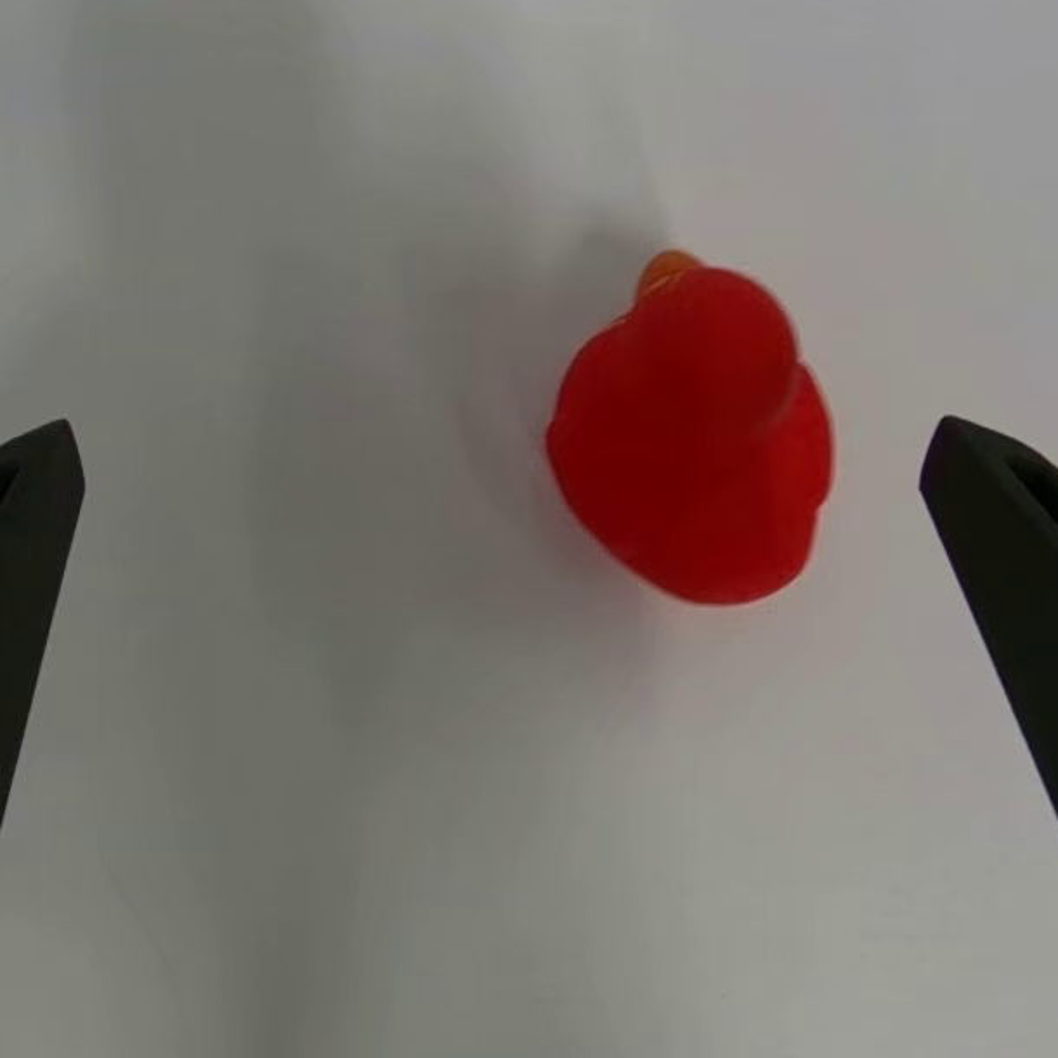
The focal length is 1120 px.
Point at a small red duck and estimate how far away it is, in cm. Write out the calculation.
Location: (689, 448)
Edges: (586, 340), (818, 528)
Apparent size = sqrt((818 - 586)^2 + (528 - 340)^2) = 299 px
Actual size: about 4.7 cm
Depth = focal length * actual size / apparent size = 1120 * 4.7 / 299 = 17.6 cm
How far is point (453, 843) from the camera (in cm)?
18.2
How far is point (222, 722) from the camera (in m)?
0.184
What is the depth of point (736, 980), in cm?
18.1
